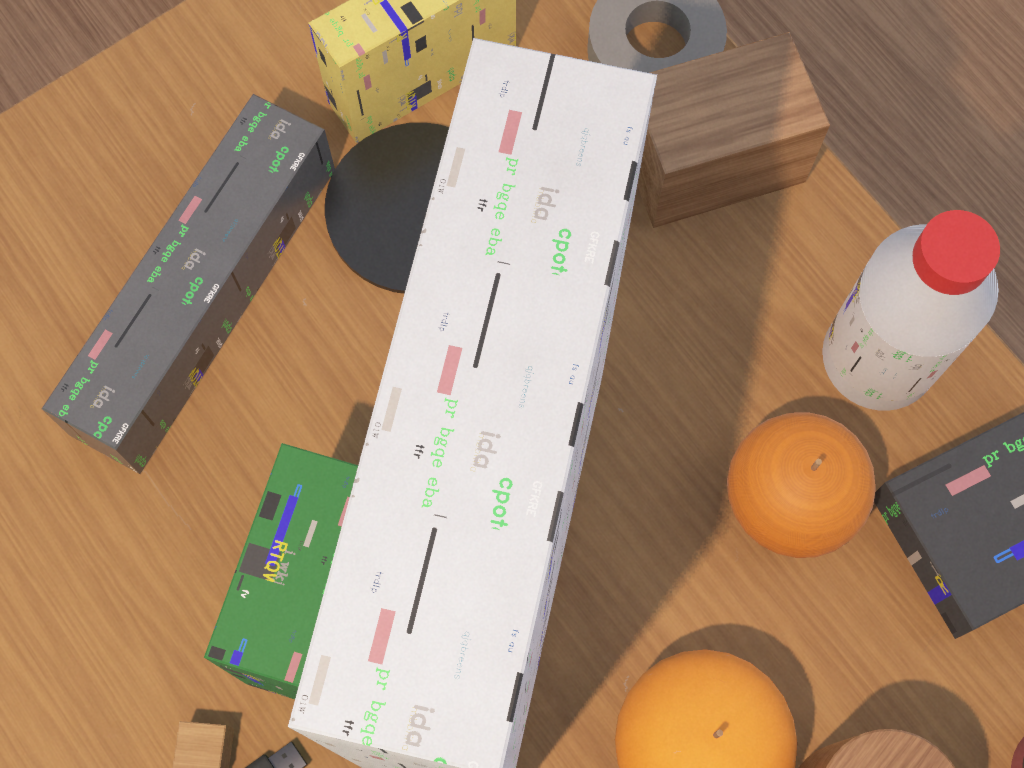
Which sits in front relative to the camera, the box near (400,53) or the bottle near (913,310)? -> the bottle
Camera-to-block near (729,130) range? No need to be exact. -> ~0.64 m
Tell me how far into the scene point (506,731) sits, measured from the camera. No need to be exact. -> ~0.35 m
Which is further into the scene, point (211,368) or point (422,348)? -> point (211,368)
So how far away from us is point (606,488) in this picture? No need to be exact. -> ~0.66 m
